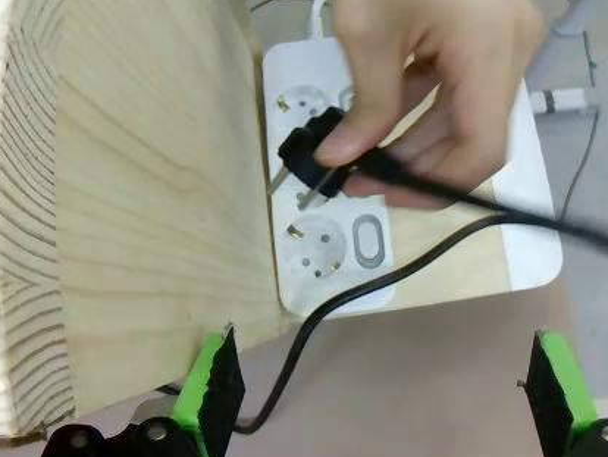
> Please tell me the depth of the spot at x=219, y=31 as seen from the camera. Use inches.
9.3 in
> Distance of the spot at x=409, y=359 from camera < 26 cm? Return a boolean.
false
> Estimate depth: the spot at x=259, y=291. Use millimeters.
260 mm
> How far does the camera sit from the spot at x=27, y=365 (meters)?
0.069 m
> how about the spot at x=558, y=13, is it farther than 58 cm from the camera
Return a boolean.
true
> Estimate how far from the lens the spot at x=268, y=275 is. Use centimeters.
29.0 cm
